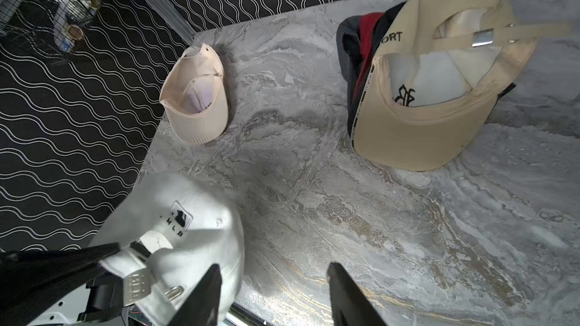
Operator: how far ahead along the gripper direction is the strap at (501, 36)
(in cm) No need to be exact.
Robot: 26 centimetres
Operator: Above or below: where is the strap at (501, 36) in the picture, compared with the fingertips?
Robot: above
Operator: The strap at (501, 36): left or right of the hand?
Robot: right
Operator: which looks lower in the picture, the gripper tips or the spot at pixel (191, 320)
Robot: the spot at pixel (191, 320)
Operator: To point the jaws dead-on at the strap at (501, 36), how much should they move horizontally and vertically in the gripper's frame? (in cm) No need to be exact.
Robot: 30 centimetres to the right / 9 centimetres up
